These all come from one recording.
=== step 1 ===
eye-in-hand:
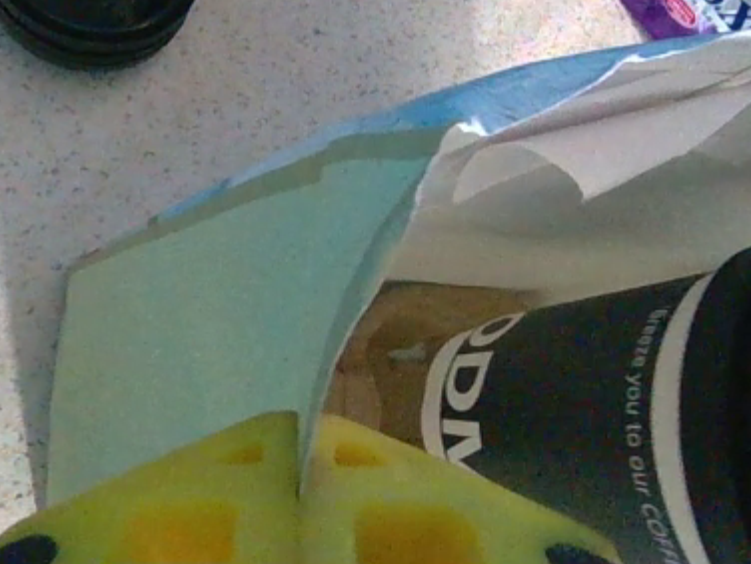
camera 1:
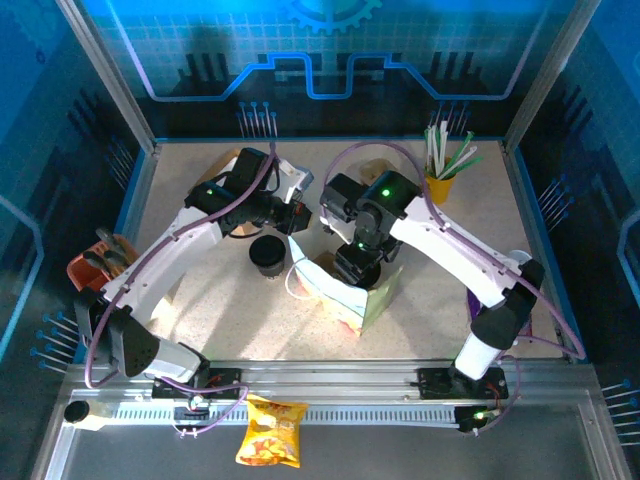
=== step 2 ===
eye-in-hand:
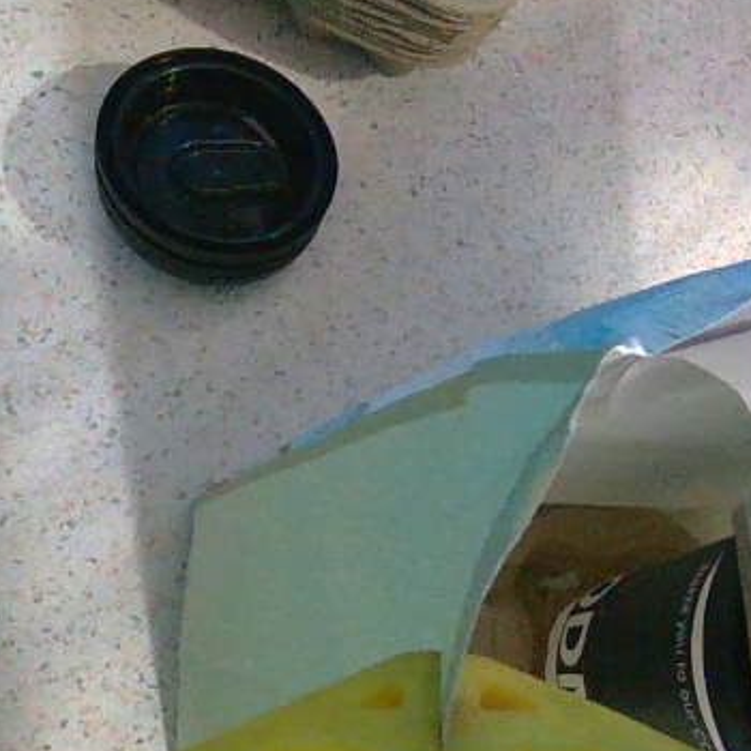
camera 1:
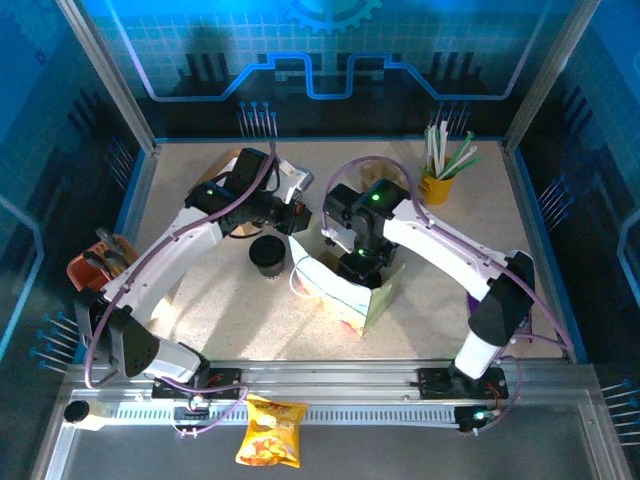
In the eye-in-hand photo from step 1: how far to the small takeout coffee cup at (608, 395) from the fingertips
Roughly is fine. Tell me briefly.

Around 119 millimetres to the small takeout coffee cup at (608, 395).

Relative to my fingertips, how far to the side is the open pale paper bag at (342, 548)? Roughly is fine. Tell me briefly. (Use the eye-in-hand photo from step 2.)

Estimate: 21 millimetres left.

